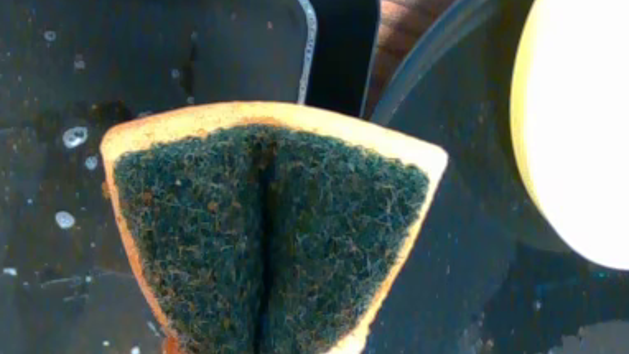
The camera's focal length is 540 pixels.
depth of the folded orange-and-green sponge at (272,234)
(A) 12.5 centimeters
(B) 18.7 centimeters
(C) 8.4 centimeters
(C)
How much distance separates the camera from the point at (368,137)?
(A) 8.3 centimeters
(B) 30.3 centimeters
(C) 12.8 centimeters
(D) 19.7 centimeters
(A)
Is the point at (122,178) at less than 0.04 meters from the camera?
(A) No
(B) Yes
(A)
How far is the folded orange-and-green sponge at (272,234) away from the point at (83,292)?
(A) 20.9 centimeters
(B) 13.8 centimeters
(B)
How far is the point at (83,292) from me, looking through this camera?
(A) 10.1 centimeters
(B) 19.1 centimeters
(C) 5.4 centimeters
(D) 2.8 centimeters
(B)
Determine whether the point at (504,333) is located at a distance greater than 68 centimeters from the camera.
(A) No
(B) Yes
(A)
